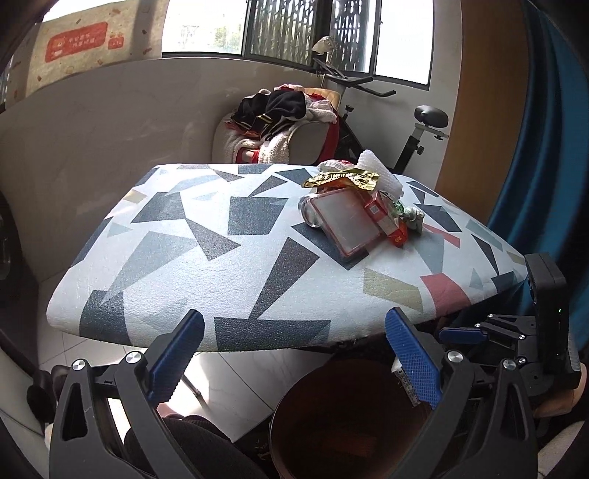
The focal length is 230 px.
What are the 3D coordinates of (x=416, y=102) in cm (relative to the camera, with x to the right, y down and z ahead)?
(80.6, -93.4, 110.1)

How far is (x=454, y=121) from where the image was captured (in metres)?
0.618

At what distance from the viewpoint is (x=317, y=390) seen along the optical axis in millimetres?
334

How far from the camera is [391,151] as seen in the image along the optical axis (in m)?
1.371

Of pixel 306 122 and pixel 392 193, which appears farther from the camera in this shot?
pixel 306 122

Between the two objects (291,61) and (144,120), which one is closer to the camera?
(144,120)

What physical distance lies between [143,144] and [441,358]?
132.1 cm

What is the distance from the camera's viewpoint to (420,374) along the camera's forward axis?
2.76 inches

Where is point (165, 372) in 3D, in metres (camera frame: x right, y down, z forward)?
(-0.049, 0.049, 0.067)

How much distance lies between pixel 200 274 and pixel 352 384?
0.322 m

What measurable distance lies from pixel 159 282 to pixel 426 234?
18.30 inches

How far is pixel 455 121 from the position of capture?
613 millimetres

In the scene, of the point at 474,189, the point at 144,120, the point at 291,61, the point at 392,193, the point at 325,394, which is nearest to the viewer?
the point at 325,394

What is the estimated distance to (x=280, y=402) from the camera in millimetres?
272

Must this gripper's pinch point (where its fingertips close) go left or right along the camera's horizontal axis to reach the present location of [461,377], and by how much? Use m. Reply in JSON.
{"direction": "right", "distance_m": 0.057}

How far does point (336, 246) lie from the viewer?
1.109 ft

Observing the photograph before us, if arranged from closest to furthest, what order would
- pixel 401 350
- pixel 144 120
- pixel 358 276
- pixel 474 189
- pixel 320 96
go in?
1. pixel 401 350
2. pixel 358 276
3. pixel 474 189
4. pixel 144 120
5. pixel 320 96

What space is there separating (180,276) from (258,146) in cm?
94.9

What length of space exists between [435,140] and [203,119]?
141.0 centimetres

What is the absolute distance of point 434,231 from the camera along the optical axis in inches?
16.38

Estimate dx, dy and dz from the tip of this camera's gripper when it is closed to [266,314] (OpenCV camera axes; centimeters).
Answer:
(-2.7, 3.7, 9.5)

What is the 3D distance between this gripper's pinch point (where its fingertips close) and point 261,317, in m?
0.105

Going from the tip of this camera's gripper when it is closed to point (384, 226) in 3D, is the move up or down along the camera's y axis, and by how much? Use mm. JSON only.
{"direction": "up", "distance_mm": 66}

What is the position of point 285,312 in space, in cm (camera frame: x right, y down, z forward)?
(-0.7, 7.0, 23.1)

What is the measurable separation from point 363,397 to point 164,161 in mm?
1338

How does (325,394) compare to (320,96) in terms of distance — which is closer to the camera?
(325,394)

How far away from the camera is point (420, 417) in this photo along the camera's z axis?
0.251 metres
